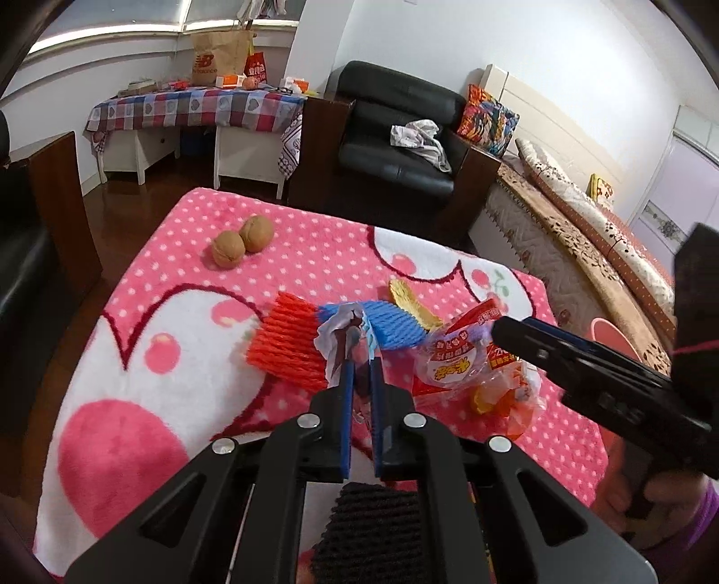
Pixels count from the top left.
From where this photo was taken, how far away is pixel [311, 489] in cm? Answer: About 13.4 cm.
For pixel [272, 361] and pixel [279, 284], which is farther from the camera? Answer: Pixel [279, 284].
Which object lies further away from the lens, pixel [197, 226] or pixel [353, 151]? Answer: Pixel [353, 151].
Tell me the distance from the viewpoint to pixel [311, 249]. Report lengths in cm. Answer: About 28.3 cm.
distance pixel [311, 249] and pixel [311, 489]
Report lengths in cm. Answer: About 22.2 cm.
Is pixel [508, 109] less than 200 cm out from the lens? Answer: Yes.
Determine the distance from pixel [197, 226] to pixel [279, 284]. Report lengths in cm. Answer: About 11.7 cm.
